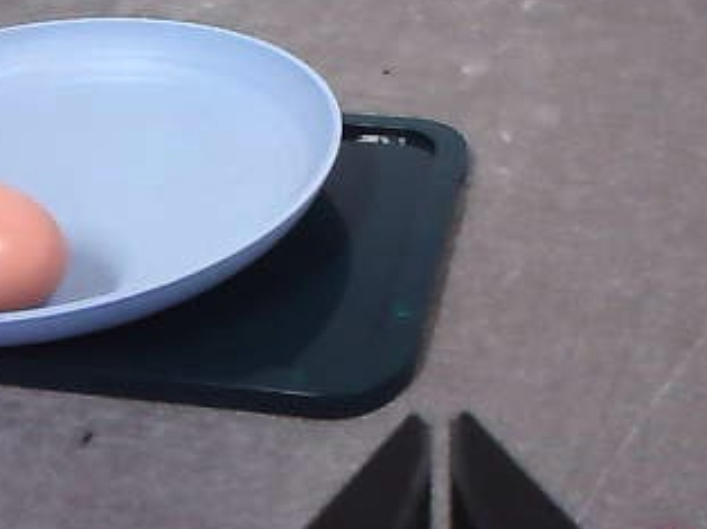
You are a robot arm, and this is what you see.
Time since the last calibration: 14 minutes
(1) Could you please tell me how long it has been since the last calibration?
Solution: It has been 14 minutes since the last calibration.
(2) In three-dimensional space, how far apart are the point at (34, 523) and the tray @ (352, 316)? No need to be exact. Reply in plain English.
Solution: My estimate is 106 millimeters.
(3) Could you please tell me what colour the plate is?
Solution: The plate is light blue.
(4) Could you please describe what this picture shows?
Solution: A light blue plate holding a smooth, orange-brown, egg-like object rests on a dark tray on a grey-brown surface, with two dark gripper fingertips at the bottom edge.
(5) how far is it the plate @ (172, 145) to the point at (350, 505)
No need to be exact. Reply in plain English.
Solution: I get 320 millimeters.
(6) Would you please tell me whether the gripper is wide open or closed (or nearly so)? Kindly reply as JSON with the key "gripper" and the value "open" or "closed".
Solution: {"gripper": "closed"}
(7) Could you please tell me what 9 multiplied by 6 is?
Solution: It is 54.
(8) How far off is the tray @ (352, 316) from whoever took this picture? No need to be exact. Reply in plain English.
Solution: 320 millimeters, roughly.
